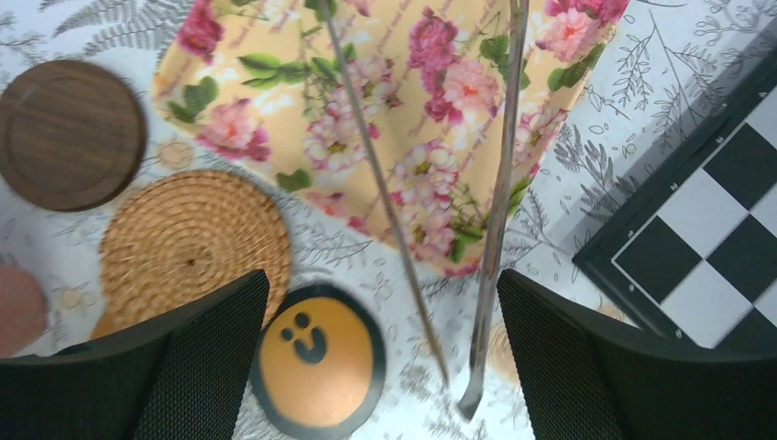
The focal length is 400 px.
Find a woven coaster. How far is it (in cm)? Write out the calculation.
Location: (192, 247)
Endpoints: (101, 258), (288, 240)
Size in the image = √((288 - 101)² + (258 - 240)²) = 188 px
True size ≈ 10.5 cm
Distance from the camera = focal length · true size / size in the image = 400 · 10.5 / 188 = 22.3 cm
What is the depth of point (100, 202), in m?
0.229
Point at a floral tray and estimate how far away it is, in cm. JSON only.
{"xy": [275, 101], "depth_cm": 23.1}
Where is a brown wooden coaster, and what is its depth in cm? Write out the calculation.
Location: (69, 134)
Endpoints: (73, 60), (73, 211)
Size in the image = 211 - 60 = 151 px
True size ≈ 8.9 cm
Distance from the camera = focal length · true size / size in the image = 400 · 8.9 / 151 = 23.6 cm
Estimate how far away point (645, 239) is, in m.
0.212
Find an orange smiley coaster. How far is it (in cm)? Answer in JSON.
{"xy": [316, 362], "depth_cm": 23.0}
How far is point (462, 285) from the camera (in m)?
0.232
